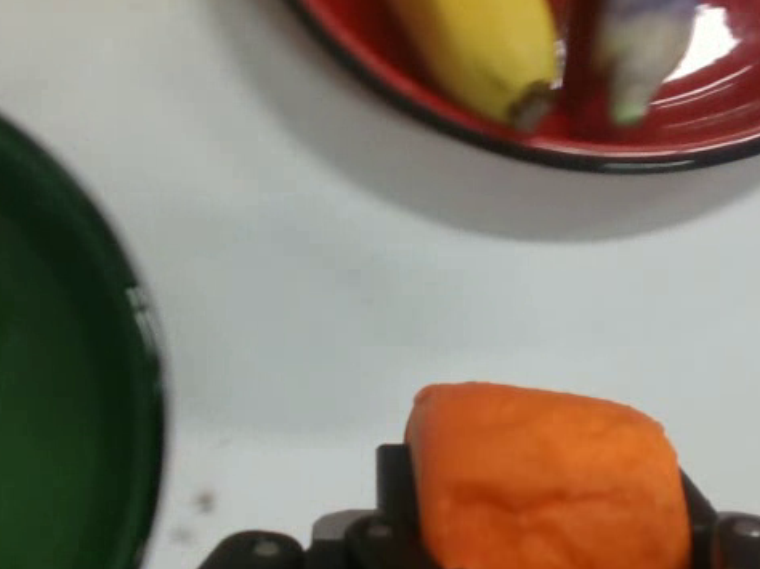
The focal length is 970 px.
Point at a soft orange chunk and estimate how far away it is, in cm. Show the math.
Position in the image: (550, 516)
Edges: (418, 511), (689, 518)
Apparent span = √((689 − 418)² + (518 − 511)²) = 271 px
Actual span ≈ 3.9 cm
Depth = focal length × actual span ÷ apparent span = 970 × 3.9 ÷ 271 = 14.0 cm
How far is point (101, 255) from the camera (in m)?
0.279
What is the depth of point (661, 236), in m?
0.315
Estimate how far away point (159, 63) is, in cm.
31.8
